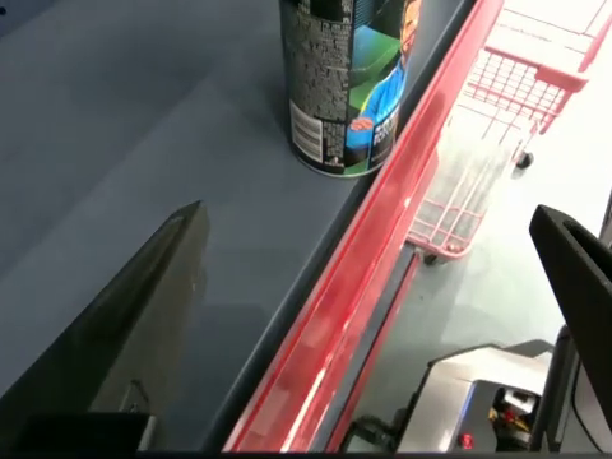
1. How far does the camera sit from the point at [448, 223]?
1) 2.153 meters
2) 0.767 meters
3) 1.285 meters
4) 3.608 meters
3) 1.285 meters
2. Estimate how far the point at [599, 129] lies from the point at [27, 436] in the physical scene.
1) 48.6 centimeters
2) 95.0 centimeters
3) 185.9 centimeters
3) 185.9 centimeters
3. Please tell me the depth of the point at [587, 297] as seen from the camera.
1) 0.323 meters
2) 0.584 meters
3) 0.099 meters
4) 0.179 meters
3) 0.099 meters
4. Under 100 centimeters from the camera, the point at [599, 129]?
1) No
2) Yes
1) No
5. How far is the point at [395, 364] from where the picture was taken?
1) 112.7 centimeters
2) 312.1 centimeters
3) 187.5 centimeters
1) 112.7 centimeters
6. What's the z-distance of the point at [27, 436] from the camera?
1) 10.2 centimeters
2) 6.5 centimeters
2) 6.5 centimeters
